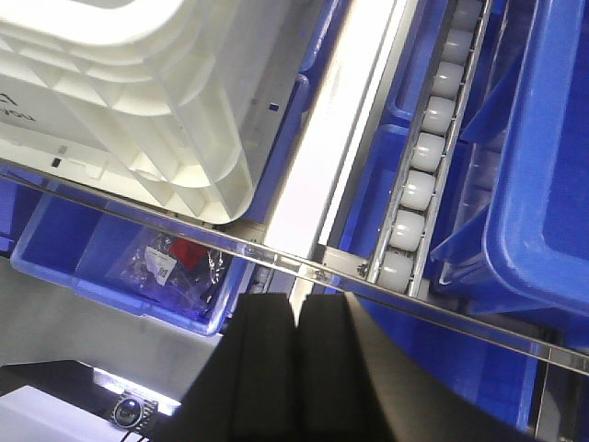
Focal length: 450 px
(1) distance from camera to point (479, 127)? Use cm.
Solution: approx. 36.7 cm
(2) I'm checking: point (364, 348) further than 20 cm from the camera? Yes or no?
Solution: no
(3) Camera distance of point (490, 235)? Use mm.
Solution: approx. 183 mm
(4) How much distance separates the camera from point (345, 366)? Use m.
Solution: approx. 0.087 m
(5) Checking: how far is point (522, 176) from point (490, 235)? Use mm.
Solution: approx. 26 mm
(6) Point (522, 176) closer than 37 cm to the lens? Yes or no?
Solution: yes
